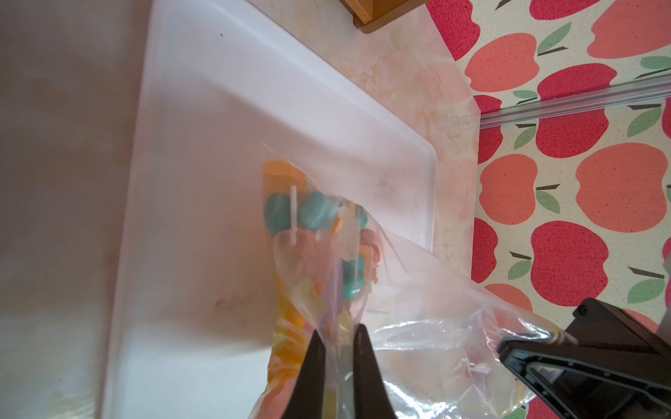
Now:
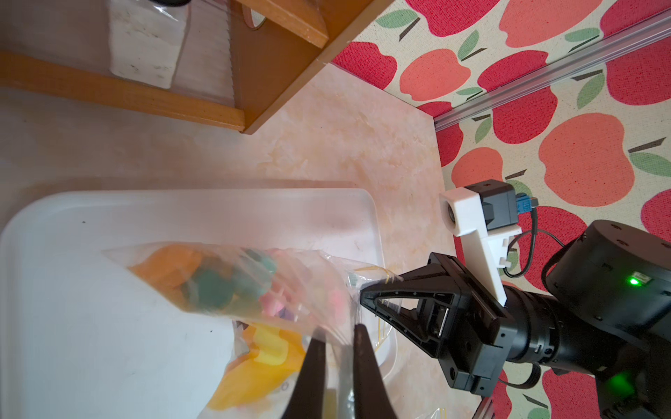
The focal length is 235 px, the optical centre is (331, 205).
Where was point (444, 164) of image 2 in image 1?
[478, 162]
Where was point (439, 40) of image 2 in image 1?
[531, 22]
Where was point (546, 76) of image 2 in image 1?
[603, 98]
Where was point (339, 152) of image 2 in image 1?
[418, 101]
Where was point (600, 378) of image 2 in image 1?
moved
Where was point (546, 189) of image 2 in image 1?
[575, 206]
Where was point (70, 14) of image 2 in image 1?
out of view
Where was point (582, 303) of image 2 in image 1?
moved
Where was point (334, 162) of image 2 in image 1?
[412, 109]
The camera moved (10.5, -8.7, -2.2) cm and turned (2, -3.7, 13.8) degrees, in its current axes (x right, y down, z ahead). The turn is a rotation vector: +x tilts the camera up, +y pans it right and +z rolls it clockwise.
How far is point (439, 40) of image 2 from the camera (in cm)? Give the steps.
Same point in image 1: (531, 22)
Lens distortion: small, but non-square pixels can throw off triangulation
Estimated depth ≈ 43.2 cm
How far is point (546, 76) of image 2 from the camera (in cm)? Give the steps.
Same point in image 1: (603, 98)
Lens distortion: small, but non-square pixels can throw off triangulation
Estimated depth ≈ 53.5 cm
